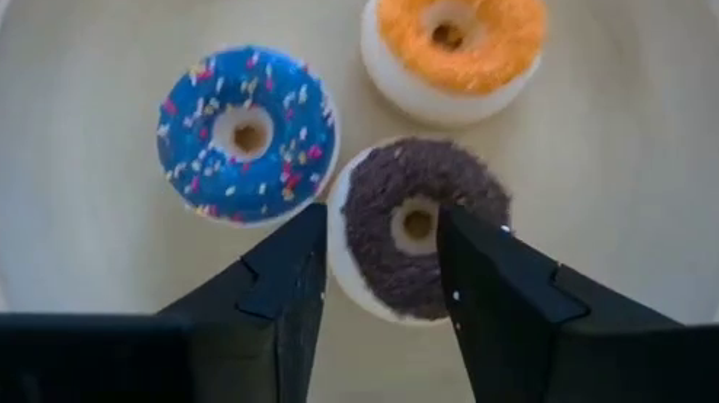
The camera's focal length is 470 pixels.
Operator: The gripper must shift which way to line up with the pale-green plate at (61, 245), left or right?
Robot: left
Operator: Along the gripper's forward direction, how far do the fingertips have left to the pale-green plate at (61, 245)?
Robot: around 0.010m
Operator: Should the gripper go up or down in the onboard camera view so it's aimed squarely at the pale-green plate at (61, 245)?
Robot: down
